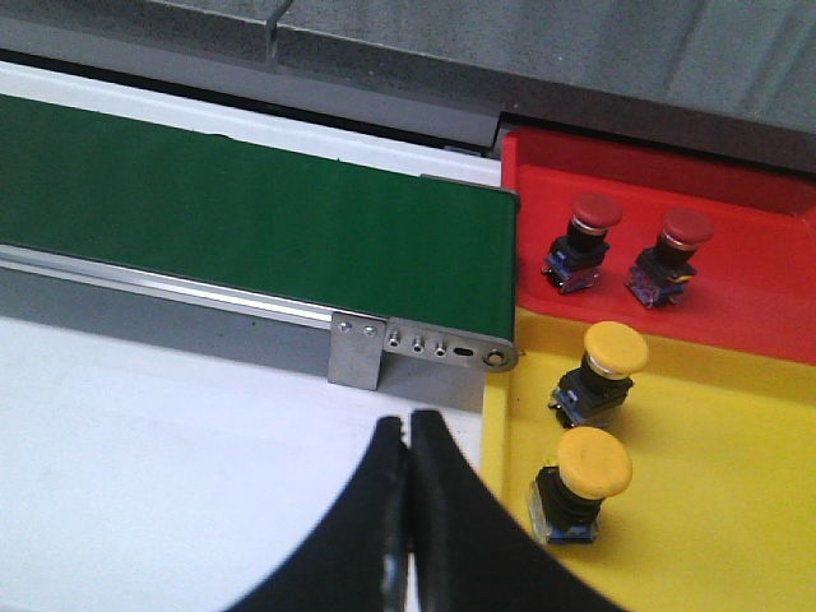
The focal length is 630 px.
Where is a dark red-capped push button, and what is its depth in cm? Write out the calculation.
Pixel: (599, 211)
Opposite edges: (573, 211), (621, 211)
Span in pixels = 621 - 573 = 48 px
Physical span ≈ 3.5 cm
Depth = focal length * physical span / span in pixels = 630 * 3.5 / 48 = 45.9 cm
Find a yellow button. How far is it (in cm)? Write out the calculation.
Pixel: (593, 462)
Opposite edges: (585, 426), (603, 498)
Span in pixels = sqrt((603 - 585)^2 + (498 - 426)^2) = 74 px
Physical span ≈ 3.6 cm
Depth = focal length * physical span / span in pixels = 630 * 3.6 / 74 = 30.6 cm
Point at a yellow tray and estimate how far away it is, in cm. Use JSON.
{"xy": [709, 529], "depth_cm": 37.5}
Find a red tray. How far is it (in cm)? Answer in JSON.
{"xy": [749, 300], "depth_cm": 52.6}
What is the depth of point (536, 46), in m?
0.61
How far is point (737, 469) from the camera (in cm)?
40.7
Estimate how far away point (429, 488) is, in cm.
8.6
